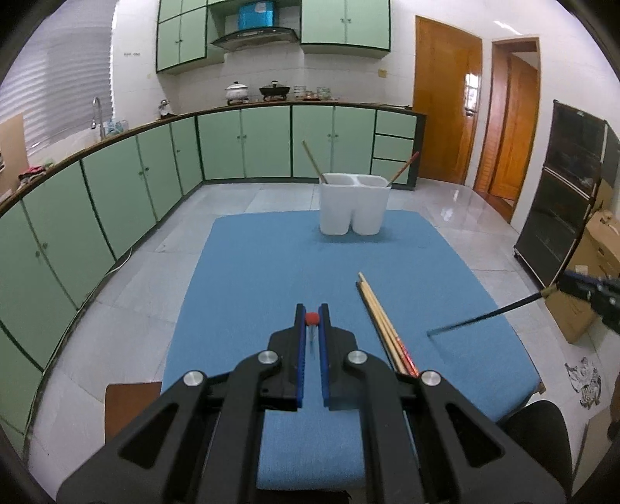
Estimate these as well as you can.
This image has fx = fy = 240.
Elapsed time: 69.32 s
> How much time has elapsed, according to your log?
69.32 s
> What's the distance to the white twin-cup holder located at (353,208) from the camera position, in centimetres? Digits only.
50.3
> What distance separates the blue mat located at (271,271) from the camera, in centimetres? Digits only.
43.3
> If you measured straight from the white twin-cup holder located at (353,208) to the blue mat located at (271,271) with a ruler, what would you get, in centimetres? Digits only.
22.1
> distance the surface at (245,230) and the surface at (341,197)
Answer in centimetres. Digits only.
23.8
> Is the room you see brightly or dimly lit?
Brightly lit
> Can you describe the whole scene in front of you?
I'm looking over a blue-covered table in a kitchen, with several thin sticks lying on it and a white two-part container holding two more at the far side. Green cabinets with a dark-edged counter curve around the room, and there are wooden doors at the back right. My gripper's dark jaws are in the foreground, and another dark arm reaches in from the right holding a dark stick.
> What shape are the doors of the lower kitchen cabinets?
The lower cabinet doors are rectangular.
